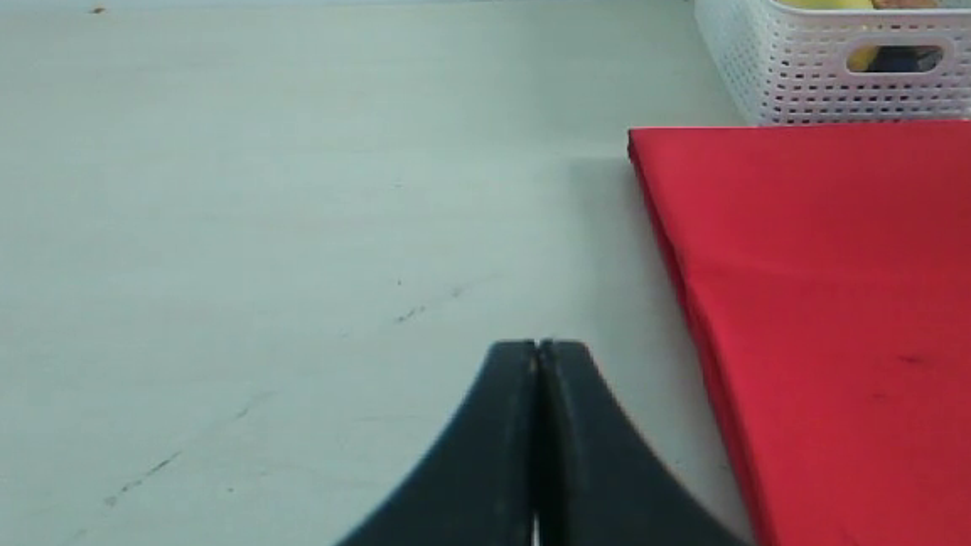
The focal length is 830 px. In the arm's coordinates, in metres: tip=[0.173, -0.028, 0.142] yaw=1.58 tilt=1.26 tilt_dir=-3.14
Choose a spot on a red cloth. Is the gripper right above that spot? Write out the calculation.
Red cloth: at (874, 275)
Where the gripper would land: below the image
Error right in the image ≈ 0.153 m
Error up in the image ≈ 0.195 m
Image right, in the arm's axes = (cos(yaw), sin(yaw)) = (cos(1.58), sin(1.58)) = (-0.009, 1.000)
Image up, in the arm's axes = (-sin(yaw), cos(yaw)) = (-1.000, -0.009)
Move = error right · image right + error up · image up = 0.153 · (-0.009, 1.000) + 0.195 · (-1.000, -0.009) = (-0.196, 0.151) m
Target = tip + move = (0.173, -0.028) + (-0.196, 0.151) = (-0.023, 0.123) m
Distance to move = √((-0.196)² + 0.151²) = 0.247 m
Lined up (within 0.02 m)? 0.247 ≥ 0.02, so no
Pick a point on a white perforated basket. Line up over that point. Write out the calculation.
White perforated basket: at (781, 56)
Where the gripper would land: below the image
Error right in the image ≈ 0.136 m
Error up in the image ≈ 0.331 m
Image right, in the arm's axes = (cos(yaw), sin(yaw)) = (cos(1.58), sin(1.58)) = (-0.009, 1.000)
Image up, in the arm's axes = (-sin(yaw), cos(yaw)) = (-1.000, -0.009)
Move = error right · image right + error up · image up = 0.136 · (-0.009, 1.000) + 0.331 · (-1.000, -0.009) = (-0.332, 0.133) m
Target = tip + move = (0.173, -0.028) + (-0.332, 0.133) = (-0.159, 0.105) m
Distance to move = √((-0.332)² + 0.133²) = 0.358 m
Already lined up (within 0.02 m)? 0.358 ≥ 0.02, so no
